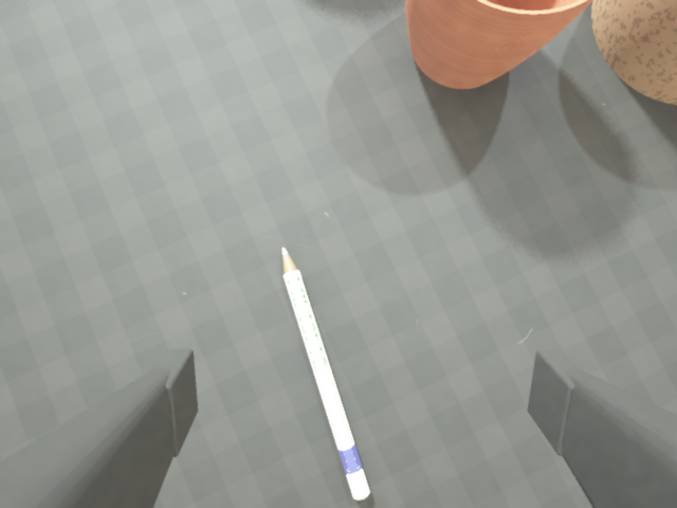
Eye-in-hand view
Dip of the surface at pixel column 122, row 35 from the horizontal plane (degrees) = 0°
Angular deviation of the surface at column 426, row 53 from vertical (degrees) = 13°
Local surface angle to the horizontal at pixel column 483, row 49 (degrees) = 83°
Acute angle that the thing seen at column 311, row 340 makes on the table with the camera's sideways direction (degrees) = 72°
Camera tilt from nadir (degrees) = 8°
